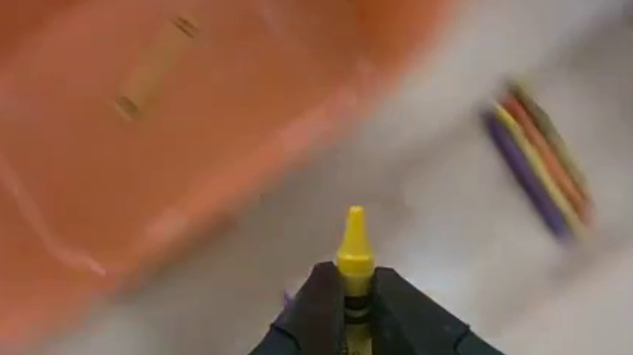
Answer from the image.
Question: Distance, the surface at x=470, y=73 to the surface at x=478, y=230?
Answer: Approximately 3.9 inches.

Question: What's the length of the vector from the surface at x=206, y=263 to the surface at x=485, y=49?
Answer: Approximately 8.8 inches.

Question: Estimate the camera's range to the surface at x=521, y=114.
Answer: Approximately 12.1 inches.

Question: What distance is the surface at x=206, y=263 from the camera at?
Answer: Approximately 11.9 inches.

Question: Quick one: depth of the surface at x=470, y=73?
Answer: Approximately 12.5 inches.

